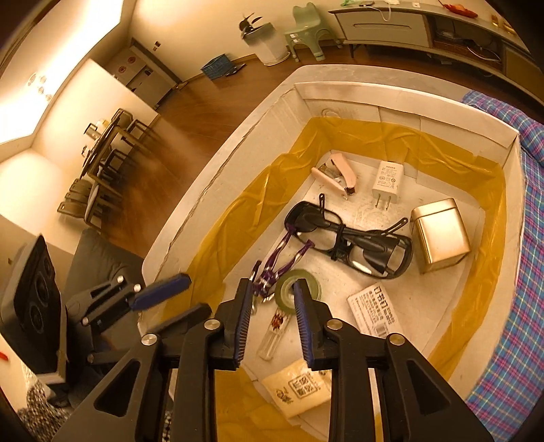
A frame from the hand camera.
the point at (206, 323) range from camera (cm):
7.7
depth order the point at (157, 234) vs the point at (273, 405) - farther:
point at (157, 234)
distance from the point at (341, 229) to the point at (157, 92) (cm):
546.4
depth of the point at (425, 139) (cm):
13.5
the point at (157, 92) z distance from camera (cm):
359.0
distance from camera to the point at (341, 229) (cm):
19.7
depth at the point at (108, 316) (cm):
12.6
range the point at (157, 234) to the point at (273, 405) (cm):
149.4
